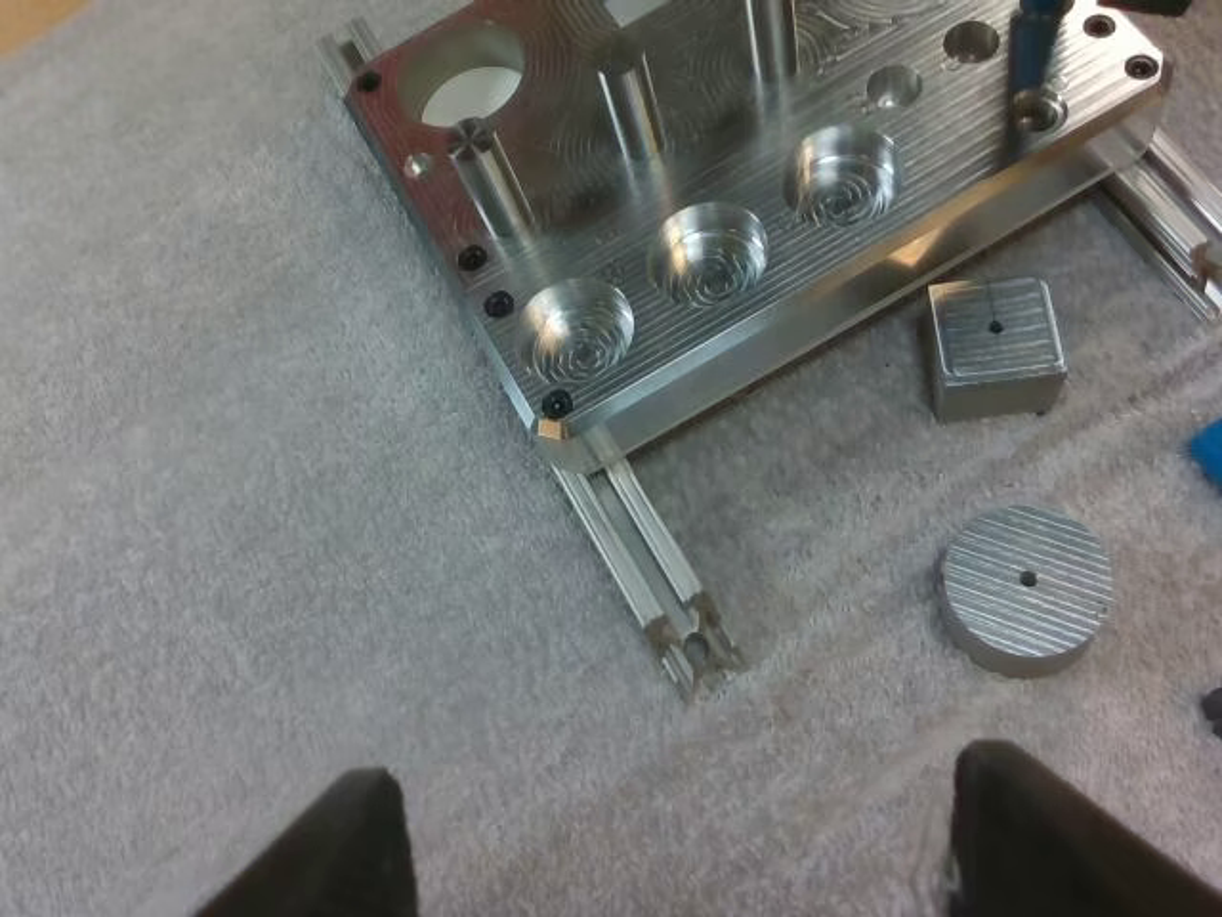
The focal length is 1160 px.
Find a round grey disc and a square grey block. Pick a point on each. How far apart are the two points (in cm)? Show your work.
Round grey disc: pixel (1024, 572), depth ≈ 36.3 cm
Square grey block: pixel (999, 358), depth ≈ 39.0 cm
Gap in the image plane ≈ 6.9 cm
Depth gap = 39.0 - 36.3 = 2.7 cm
Distance = √(gap in the image plane² + depth gap²) = √(6.9² + 2.7²) = 7.4 cm
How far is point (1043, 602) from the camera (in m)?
0.358
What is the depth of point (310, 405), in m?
0.470
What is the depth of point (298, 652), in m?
0.430
